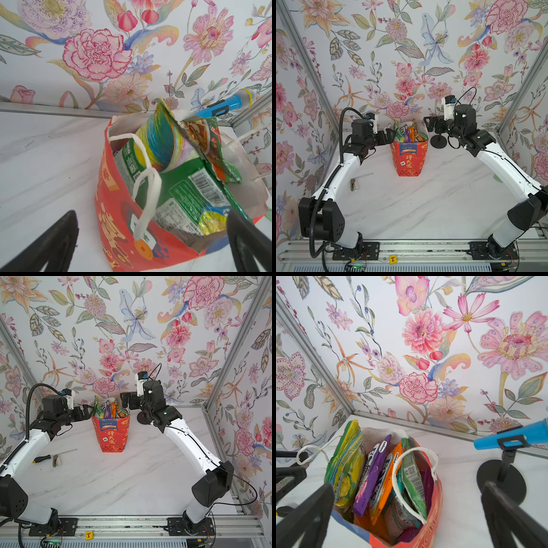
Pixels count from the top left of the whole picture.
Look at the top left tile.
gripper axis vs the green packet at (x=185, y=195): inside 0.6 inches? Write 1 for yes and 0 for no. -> 0
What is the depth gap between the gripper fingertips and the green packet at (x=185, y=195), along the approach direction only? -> 4.1 centimeters.
